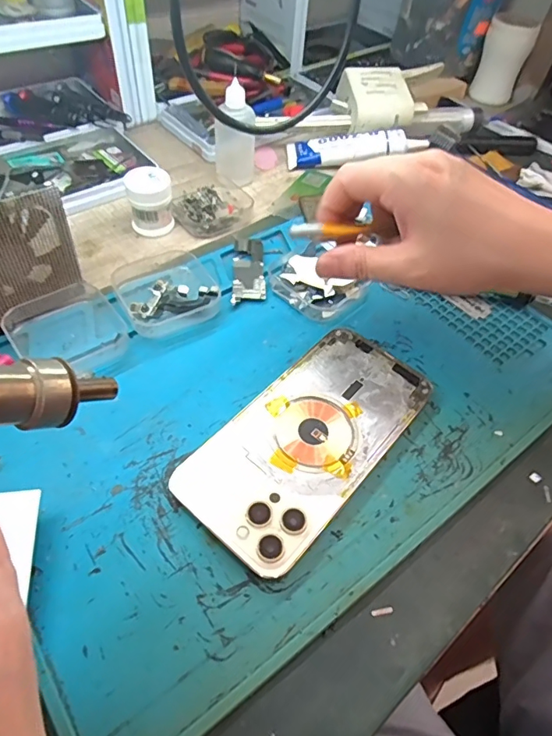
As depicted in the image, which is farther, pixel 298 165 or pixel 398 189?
pixel 298 165

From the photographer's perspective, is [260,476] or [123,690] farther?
[260,476]

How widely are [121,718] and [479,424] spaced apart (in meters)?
0.240

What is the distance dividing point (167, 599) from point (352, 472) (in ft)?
0.368

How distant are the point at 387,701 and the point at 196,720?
0.264 ft

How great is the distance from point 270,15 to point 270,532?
1.898ft

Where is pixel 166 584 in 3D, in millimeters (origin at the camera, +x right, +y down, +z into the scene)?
(-52, 102, 230)

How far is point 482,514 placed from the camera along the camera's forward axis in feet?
0.875

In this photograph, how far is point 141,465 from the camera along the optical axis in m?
0.266

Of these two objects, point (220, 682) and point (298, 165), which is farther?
point (298, 165)

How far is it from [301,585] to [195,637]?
54 mm

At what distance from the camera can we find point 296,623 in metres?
0.223

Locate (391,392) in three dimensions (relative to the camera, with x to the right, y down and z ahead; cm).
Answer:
(7.1, 1.5, 30.1)

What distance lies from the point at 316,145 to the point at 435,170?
0.248 m

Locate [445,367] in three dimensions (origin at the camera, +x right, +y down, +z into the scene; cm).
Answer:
(11.4, 0.0, 32.6)

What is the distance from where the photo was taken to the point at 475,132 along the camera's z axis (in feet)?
1.654

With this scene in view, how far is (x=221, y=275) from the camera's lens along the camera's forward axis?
0.359 meters

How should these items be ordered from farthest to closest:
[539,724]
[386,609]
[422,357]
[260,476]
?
[539,724], [422,357], [260,476], [386,609]

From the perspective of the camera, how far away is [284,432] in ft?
0.909

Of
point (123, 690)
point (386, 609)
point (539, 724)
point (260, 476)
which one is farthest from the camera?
point (539, 724)

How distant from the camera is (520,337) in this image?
347mm

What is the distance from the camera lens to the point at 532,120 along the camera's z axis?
0.573 m

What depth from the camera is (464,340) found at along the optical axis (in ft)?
1.131
